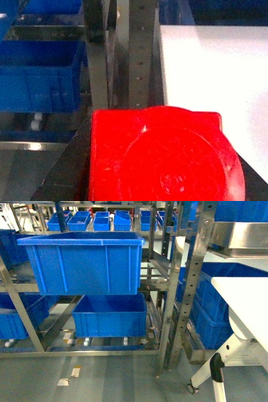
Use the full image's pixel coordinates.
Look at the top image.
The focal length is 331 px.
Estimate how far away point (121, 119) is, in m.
0.076
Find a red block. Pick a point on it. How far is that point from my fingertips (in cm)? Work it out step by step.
Where the fingertips would meet: pixel (145, 127), depth ≈ 10.1 cm
Red block: pixel (164, 179), depth ≈ 6.5 cm
Forward = object depth − fingertip depth = 6.5 − 10.1 = -3.6 cm
Right of the fingertips ≈ 0.0 cm
Down from the fingertips ≈ 0.2 cm
Straight-line distance = √(forward² + right² + down²) = √((-3.6)² + 0.0² + 0.2²) = 3.6 cm
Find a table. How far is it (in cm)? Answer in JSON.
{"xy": [233, 72], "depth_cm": 43.0}
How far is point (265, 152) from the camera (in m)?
0.341
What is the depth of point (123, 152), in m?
0.069
